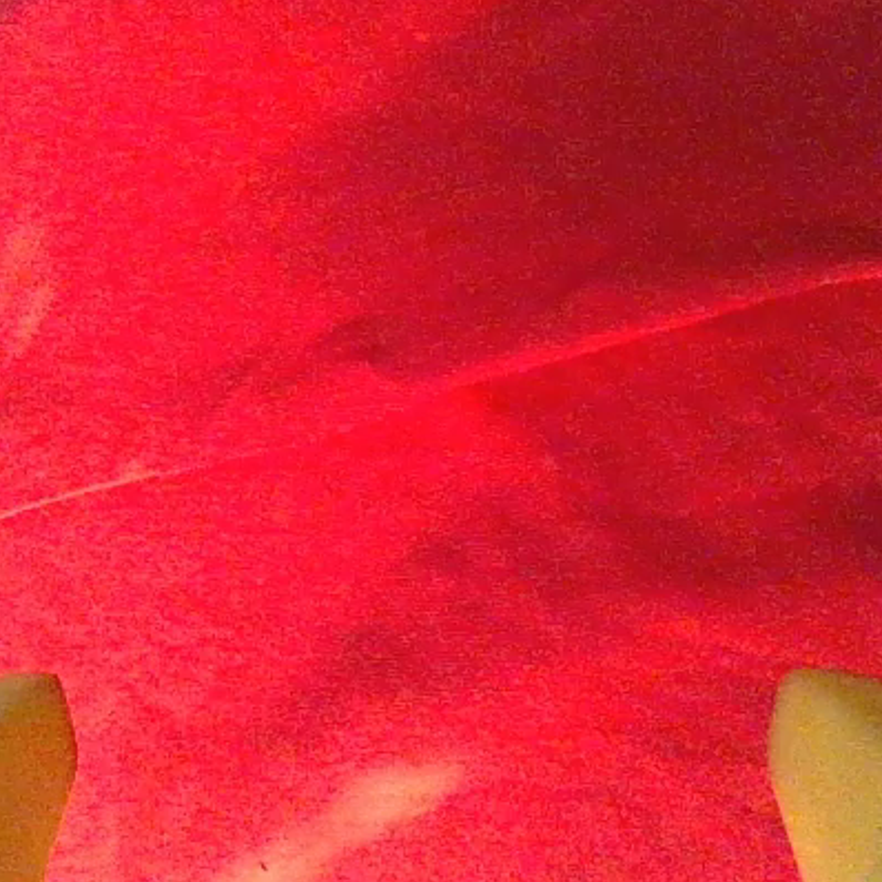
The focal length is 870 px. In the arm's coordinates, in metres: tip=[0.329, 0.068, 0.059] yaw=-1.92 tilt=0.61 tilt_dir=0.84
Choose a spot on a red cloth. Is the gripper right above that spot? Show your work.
Red cloth: pixel (406, 320)
Going straight down, the gripper lands at: (587, 556)
Offset right in the image ~ -0.030 m
Offset up in the image ~ 0.035 m
Image right, in the arm's axes = (cos(yaw), sin(yaw)) = (cos(-1.92), sin(-1.92)) = (-0.342, -0.940)
Image up, in the arm's axes = (-sin(yaw), cos(yaw)) = (0.940, -0.342)
Move = offset right * image right + offset up * image up = -0.030 * (-0.342, -0.940) + 0.035 * (0.940, -0.342) = (0.043, 0.016) m
New position = tip + move = (0.329, 0.068) + (0.043, 0.016) = (0.372, 0.084) m
Length of the move = sqrt(0.043**2 + 0.016**2) = 0.046 m
Lined up (within 0.02 m)? 0.046 >= 0.02, so no
